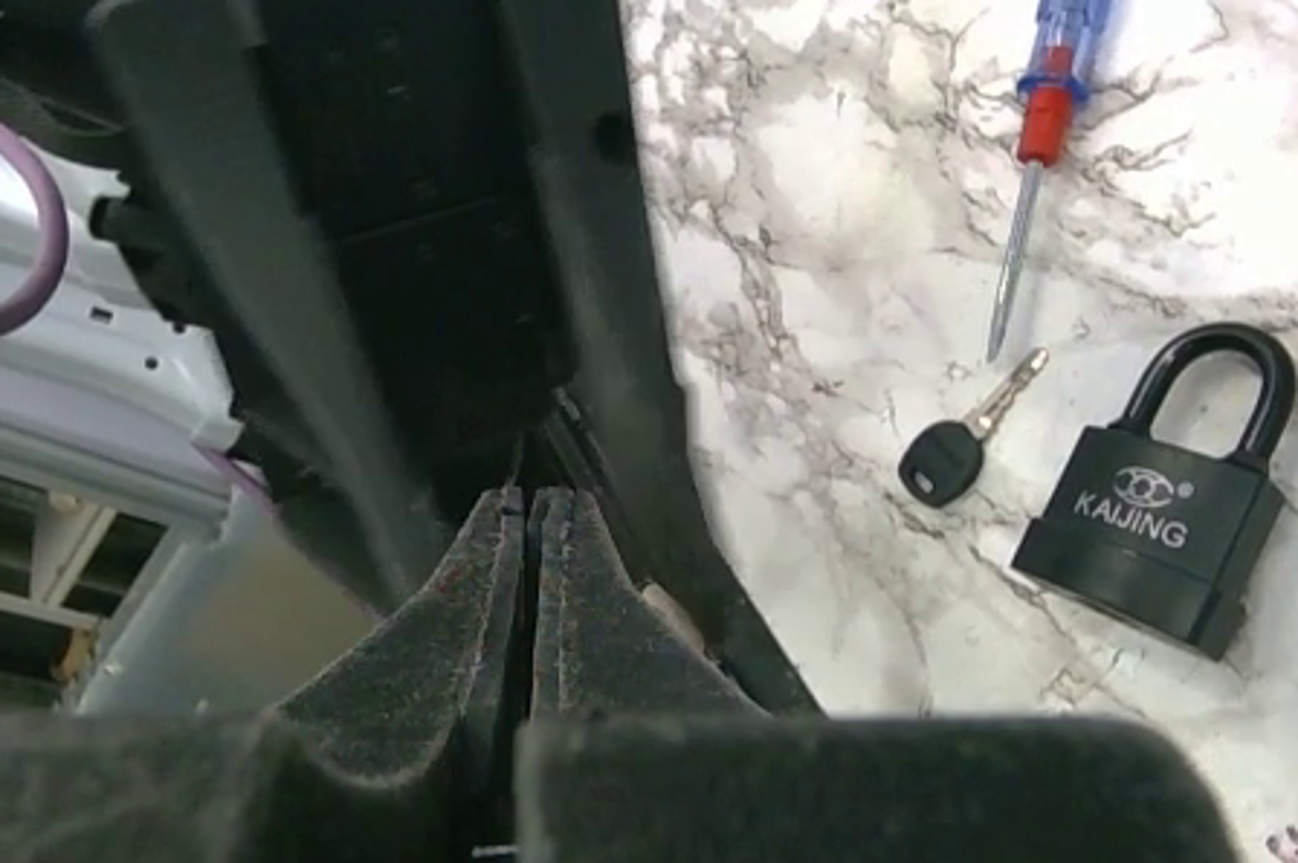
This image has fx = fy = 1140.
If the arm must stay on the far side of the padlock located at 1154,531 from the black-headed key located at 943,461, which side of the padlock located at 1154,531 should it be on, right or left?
right
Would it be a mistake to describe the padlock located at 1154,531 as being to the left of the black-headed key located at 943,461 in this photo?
yes
